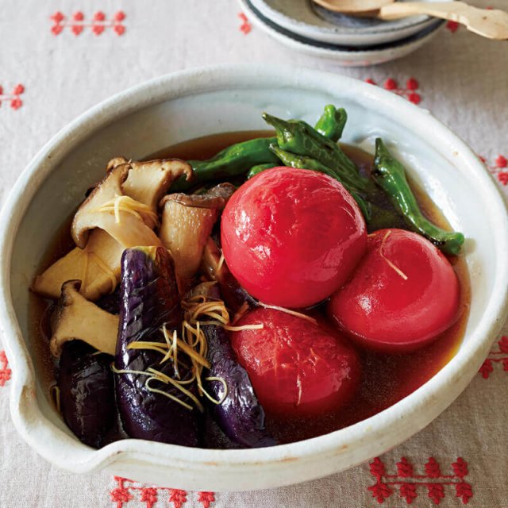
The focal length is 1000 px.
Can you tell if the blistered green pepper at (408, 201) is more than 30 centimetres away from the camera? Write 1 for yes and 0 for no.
1
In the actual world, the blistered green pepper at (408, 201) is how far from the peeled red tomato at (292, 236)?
About 9.3 centimetres.
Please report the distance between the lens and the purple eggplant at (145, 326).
That's 41.4 centimetres.
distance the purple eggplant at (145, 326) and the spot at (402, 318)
Approximately 11.2 centimetres.
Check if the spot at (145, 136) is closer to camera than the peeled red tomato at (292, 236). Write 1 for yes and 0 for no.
0
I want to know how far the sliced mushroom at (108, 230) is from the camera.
About 44.7 centimetres from the camera.
